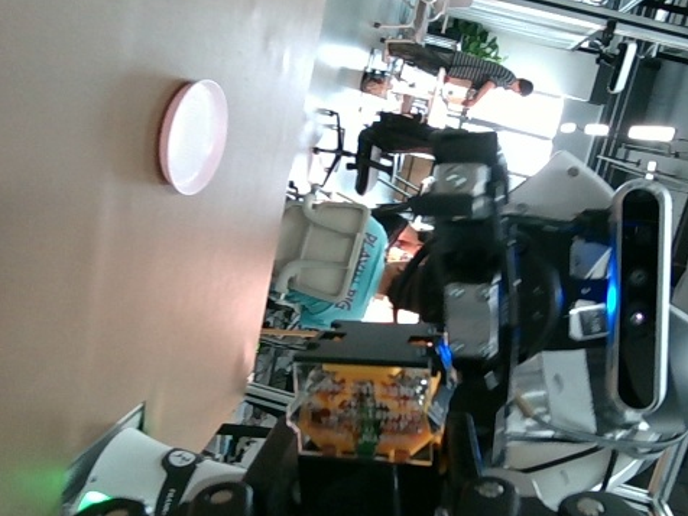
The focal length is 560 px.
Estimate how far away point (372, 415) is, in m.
0.164
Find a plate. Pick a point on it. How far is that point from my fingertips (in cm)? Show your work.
Where the fingertips would meet: pixel (374, 445), depth: about 16.4 cm
Plate: pixel (194, 129), depth: about 86.8 cm
Forward = object depth - fingertip depth = 86.8 - 16.4 = 70.4 cm
Right of the fingertips: about -32.3 cm
Down from the fingertips: about -22.4 cm
Distance = sqrt(forward^2 + right^2 + down^2) = sqrt(70.4^2 + (-32.3)^2 + (-22.4)^2) = 80.6 cm
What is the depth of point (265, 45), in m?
1.086
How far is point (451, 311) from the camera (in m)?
0.350
